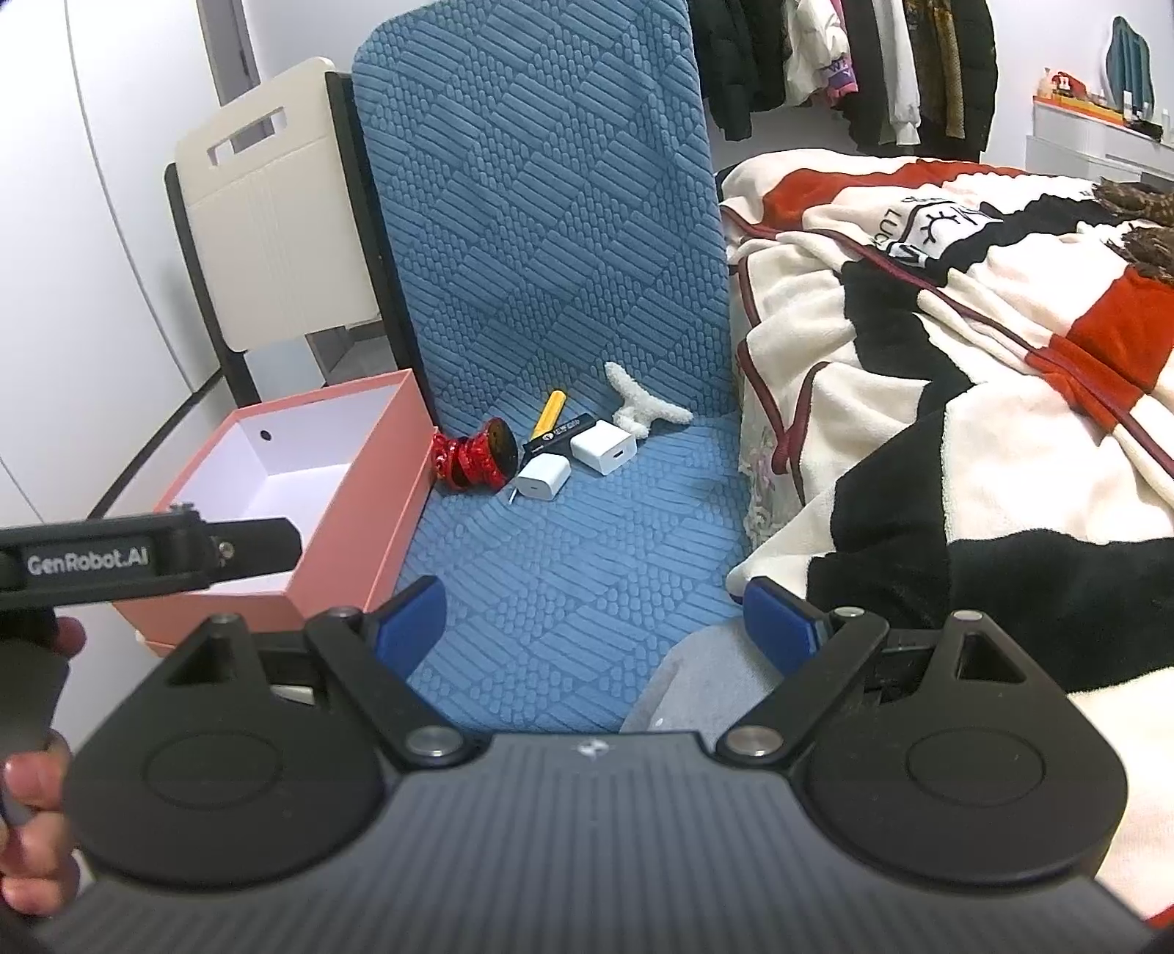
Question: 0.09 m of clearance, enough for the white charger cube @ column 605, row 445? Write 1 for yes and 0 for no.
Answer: 1

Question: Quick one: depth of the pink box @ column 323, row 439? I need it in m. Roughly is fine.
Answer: 0.61 m

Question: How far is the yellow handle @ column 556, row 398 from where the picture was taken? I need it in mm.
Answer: 581 mm

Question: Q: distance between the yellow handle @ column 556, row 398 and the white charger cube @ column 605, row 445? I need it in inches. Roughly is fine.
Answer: 4 in

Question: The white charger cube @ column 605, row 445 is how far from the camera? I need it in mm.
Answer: 518 mm

